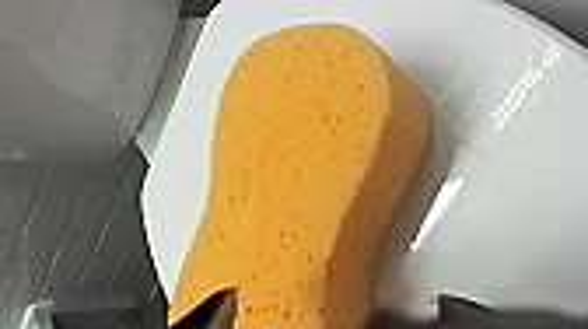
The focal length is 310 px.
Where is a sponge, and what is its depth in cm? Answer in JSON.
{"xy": [323, 131], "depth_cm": 15.2}
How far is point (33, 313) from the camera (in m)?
0.737
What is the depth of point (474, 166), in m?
0.159
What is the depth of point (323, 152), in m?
0.150
